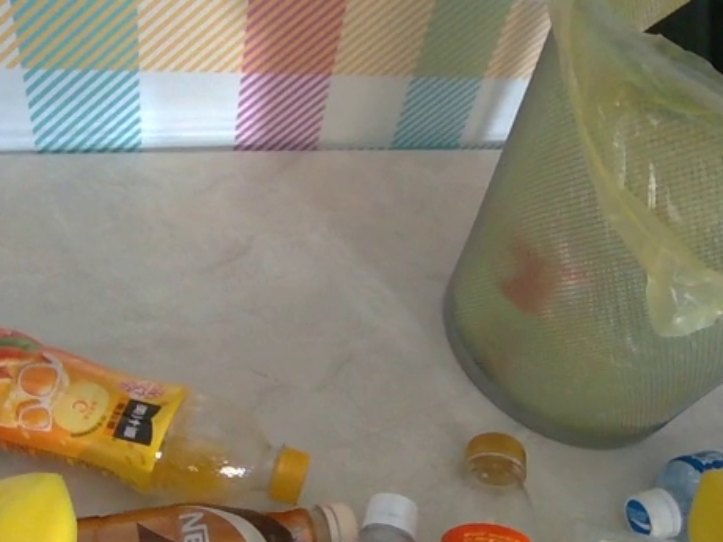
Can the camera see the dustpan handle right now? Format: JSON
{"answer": false}

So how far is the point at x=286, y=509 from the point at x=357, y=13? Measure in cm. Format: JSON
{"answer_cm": 42.2}

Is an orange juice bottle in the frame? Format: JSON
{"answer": true}

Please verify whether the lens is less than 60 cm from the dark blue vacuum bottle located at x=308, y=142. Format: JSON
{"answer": null}

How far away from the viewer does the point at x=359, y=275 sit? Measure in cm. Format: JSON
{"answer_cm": 53.0}

